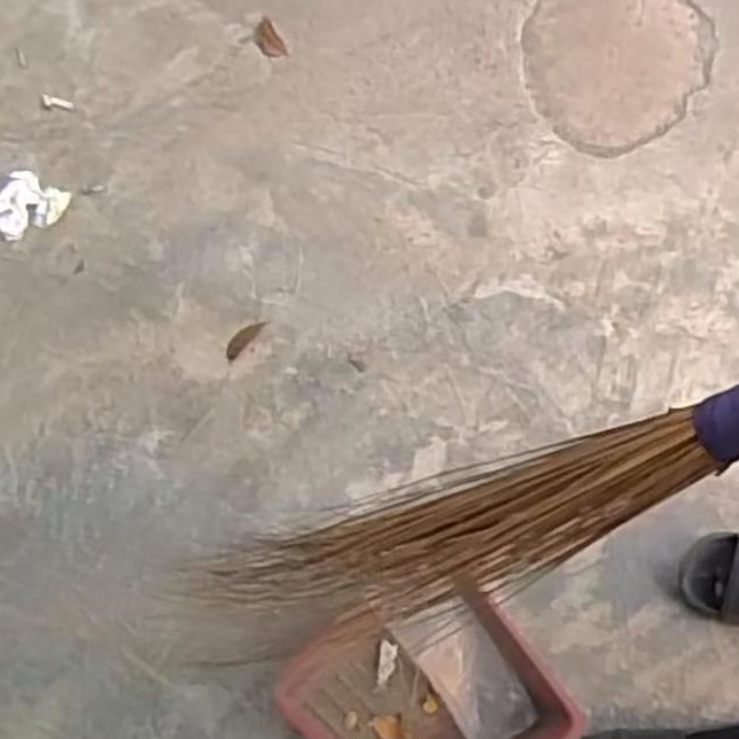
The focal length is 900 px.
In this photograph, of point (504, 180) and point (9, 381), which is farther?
point (504, 180)

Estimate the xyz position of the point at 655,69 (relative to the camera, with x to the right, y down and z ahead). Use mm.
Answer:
(433, -453, 1398)

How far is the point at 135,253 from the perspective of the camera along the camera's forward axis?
1.29 meters

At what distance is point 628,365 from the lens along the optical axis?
1208 mm

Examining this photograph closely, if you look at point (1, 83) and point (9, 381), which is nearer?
point (9, 381)

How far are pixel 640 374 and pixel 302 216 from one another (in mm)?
520

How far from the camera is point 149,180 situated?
1.33 m

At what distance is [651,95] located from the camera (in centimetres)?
138.1

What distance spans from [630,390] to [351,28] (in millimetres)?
715

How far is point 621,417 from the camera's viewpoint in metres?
1.18

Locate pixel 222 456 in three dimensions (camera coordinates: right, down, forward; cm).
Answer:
(-19.4, 11.4, 117.1)

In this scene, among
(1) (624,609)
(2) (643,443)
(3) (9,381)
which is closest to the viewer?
(2) (643,443)

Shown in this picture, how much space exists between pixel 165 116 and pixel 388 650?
851 mm

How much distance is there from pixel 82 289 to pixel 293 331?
0.31 meters

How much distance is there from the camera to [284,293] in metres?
1.26

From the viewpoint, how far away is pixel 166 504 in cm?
114.5

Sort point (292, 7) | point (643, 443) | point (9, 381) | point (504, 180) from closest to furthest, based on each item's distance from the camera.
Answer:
1. point (643, 443)
2. point (9, 381)
3. point (504, 180)
4. point (292, 7)

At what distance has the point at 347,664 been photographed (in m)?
1.02

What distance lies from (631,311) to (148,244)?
68.5 centimetres

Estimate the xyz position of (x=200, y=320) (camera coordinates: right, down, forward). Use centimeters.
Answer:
(-23.5, -6.7, 124.7)

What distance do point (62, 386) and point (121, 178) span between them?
335 mm

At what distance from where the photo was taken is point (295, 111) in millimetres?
1380

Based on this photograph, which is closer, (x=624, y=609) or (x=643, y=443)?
(x=643, y=443)
